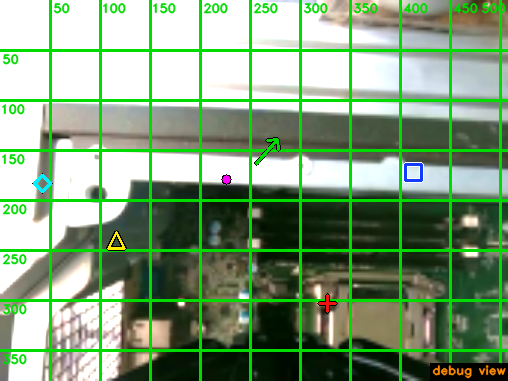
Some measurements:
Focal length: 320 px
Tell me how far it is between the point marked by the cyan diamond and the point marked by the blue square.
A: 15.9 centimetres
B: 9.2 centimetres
B
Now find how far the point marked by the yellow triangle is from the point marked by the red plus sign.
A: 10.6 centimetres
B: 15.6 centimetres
B
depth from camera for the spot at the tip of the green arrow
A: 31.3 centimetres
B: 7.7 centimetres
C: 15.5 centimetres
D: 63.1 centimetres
B
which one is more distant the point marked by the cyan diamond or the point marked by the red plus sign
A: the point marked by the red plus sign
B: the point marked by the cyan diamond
A
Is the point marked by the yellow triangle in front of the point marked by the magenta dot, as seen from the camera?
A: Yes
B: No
B
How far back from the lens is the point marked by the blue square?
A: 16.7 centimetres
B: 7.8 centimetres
B
